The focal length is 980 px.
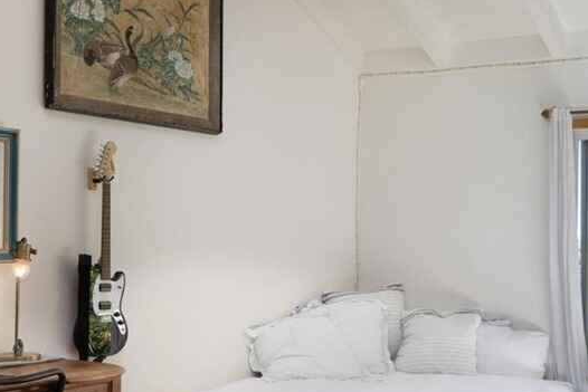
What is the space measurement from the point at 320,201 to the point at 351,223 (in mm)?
426

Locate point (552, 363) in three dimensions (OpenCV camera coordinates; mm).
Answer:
(1530, 998, 5659)

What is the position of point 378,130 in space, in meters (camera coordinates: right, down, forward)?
(0.56, -0.44, 6.45)

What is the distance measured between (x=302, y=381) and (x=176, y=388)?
66cm

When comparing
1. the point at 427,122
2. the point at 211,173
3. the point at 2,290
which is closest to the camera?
the point at 2,290

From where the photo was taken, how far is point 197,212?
17.0 feet

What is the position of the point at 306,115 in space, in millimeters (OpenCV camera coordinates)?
(84, -494, 6021)

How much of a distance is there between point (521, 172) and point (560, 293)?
78 cm

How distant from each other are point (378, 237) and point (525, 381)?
1547 mm

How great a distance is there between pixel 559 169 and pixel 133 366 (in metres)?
2.66

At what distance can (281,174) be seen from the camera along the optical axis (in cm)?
579

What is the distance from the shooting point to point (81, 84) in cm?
452

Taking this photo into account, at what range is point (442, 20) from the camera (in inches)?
236

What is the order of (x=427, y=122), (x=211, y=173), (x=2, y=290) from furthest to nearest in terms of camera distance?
1. (x=427, y=122)
2. (x=211, y=173)
3. (x=2, y=290)

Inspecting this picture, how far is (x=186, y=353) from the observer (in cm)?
507

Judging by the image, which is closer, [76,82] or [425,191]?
[76,82]

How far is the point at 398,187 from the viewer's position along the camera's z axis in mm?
6358

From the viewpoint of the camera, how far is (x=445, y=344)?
559 cm

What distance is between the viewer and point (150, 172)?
16.2 feet

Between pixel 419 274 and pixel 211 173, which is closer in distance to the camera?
pixel 211 173

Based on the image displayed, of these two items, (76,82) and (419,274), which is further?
(419,274)

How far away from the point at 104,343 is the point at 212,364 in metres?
0.92

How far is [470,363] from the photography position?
18.1 feet
